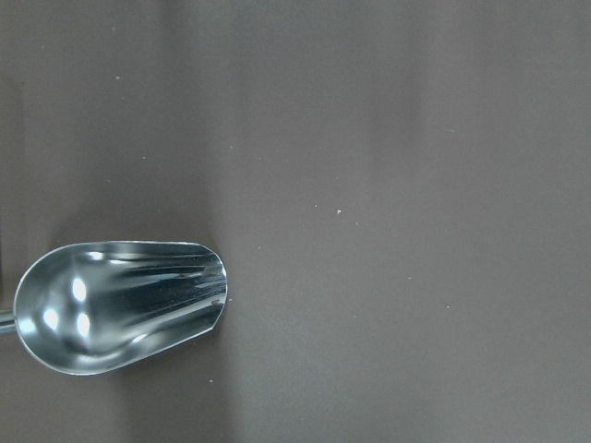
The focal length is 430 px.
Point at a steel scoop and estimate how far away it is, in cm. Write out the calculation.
Location: (99, 306)
Opposite edges: (109, 241), (117, 368)
Size in the image = sqrt((117 - 109)^2 + (368 - 241)^2) = 127 px
Physical size: about 9.5 cm
Distance = focal length * physical size / size in the image = 430 * 9.5 / 127 = 32.2 cm
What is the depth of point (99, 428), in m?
0.360
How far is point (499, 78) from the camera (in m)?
0.335
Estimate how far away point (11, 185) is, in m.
0.339
